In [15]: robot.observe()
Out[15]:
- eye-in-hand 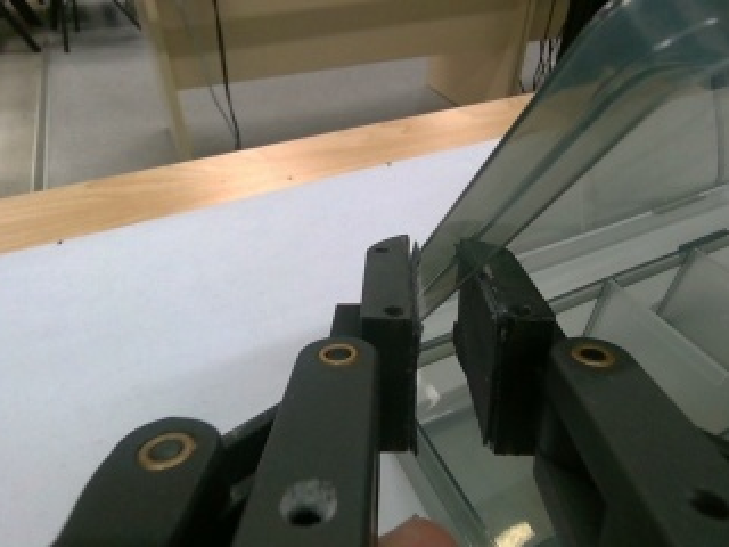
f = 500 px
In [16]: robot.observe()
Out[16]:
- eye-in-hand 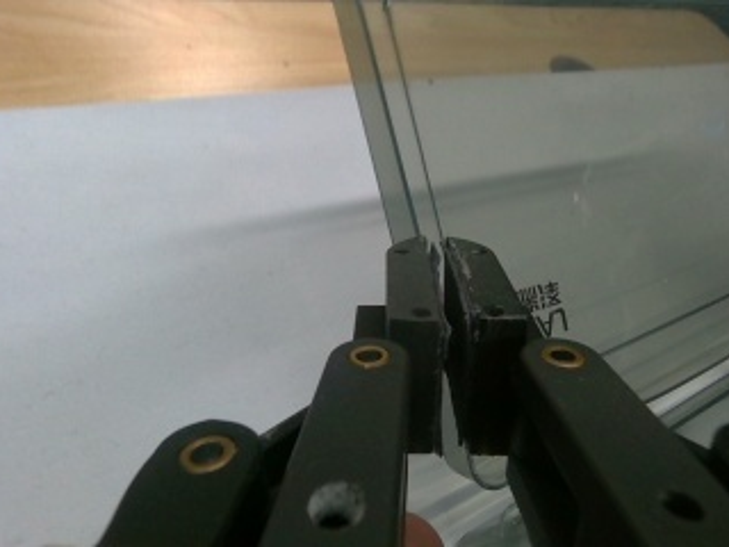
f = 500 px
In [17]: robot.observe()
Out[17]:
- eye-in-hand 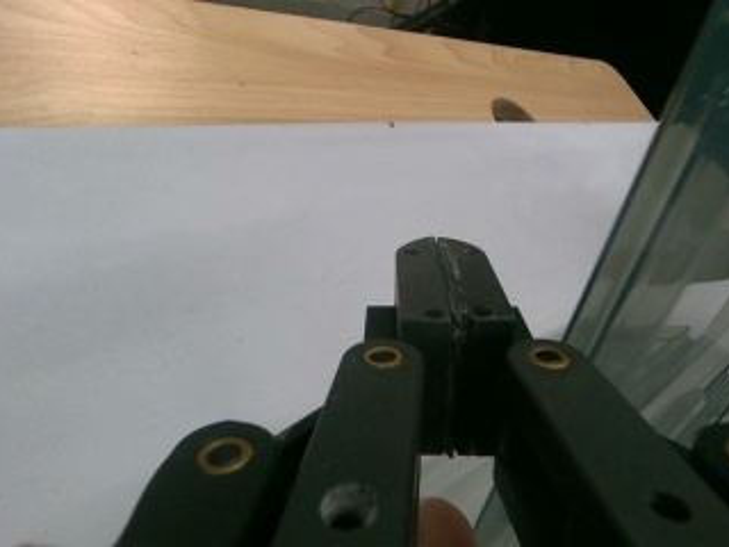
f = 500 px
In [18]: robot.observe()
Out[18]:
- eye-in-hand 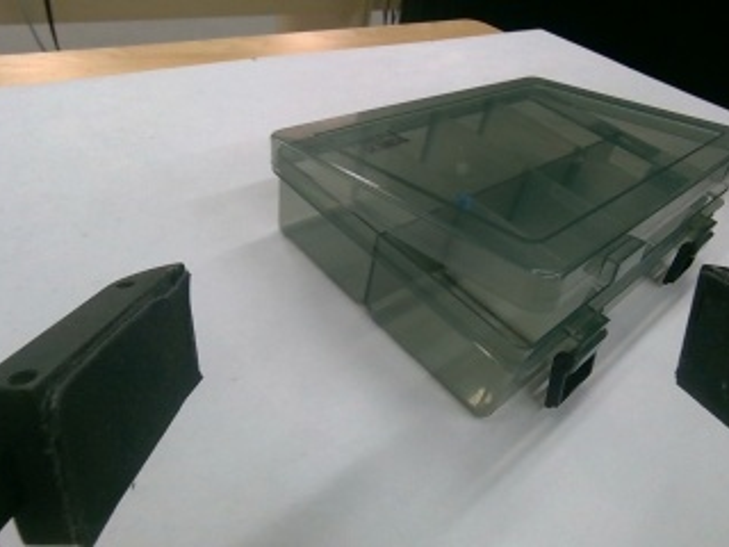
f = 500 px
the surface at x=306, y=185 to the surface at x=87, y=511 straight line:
14.7 cm.
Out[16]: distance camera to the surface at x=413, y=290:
9.1 cm.
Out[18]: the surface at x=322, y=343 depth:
18.8 cm.
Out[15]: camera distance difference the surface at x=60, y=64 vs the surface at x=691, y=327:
230.3 cm.
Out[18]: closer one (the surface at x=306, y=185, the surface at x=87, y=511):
The surface at x=87, y=511.
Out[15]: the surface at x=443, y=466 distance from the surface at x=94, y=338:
17.1 cm.
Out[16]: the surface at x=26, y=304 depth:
14.0 cm.
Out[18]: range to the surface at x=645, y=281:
24.7 cm.
